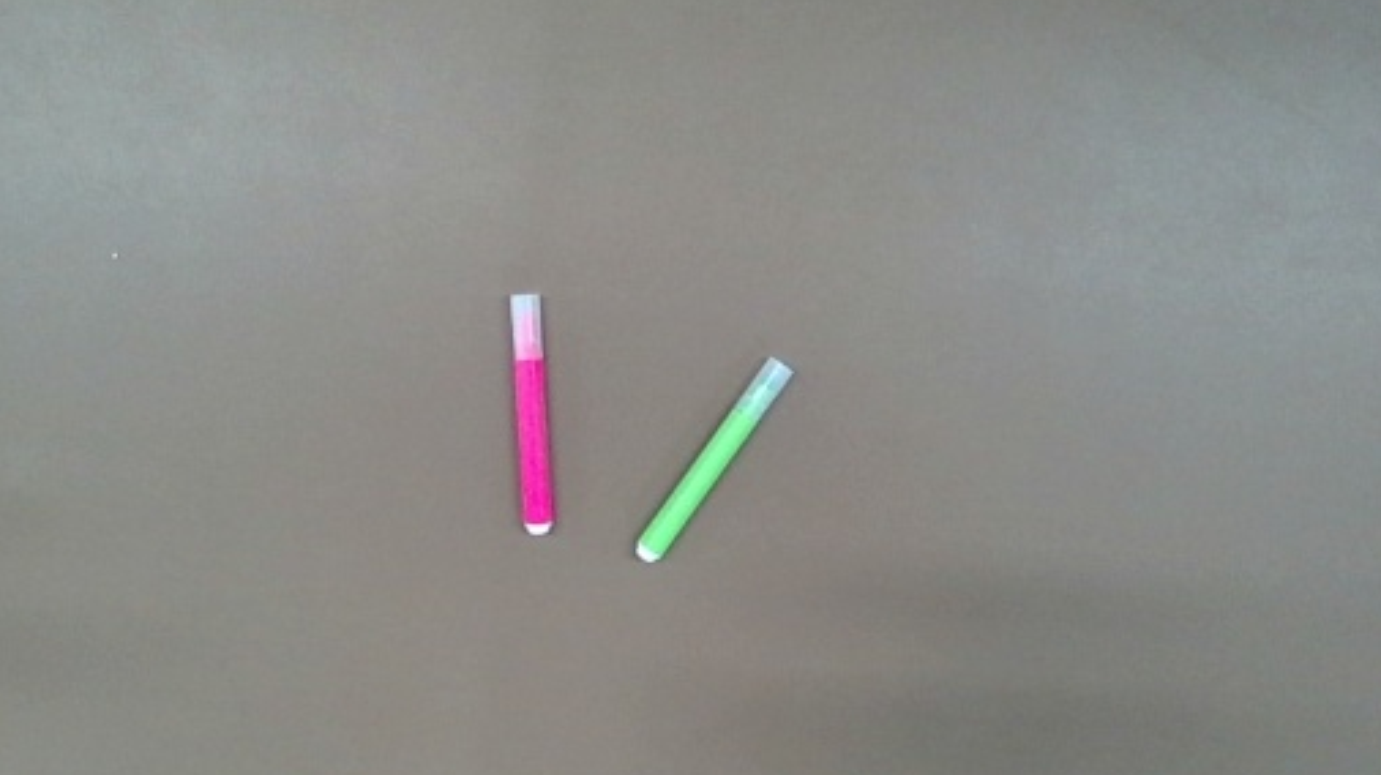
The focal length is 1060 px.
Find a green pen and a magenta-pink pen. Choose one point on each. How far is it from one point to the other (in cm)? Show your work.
Green pen: at (735, 429), depth ≈ 58.3 cm
Magenta-pink pen: at (522, 306), depth ≈ 57.8 cm
Difference across the image ≈ 13.5 cm
Depth difference = 58.3 − 57.8 = 0.5 cm
Straight-line distance = √(difference across the image² + depth difference²) = √(13.5² + 0.5²) = 13.5 cm
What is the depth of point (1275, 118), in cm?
56.4
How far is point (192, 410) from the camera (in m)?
0.591
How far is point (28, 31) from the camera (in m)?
0.558
